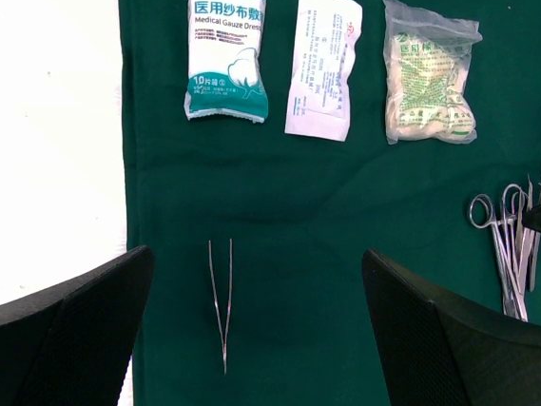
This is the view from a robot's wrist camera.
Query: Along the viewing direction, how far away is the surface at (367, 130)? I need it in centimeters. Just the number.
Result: 31.3
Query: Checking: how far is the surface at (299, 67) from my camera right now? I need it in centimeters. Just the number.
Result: 29.3
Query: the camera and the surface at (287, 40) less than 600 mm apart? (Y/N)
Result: Y
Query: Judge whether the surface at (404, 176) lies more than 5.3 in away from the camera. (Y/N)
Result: Y
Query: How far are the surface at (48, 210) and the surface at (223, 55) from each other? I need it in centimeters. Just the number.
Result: 16.0
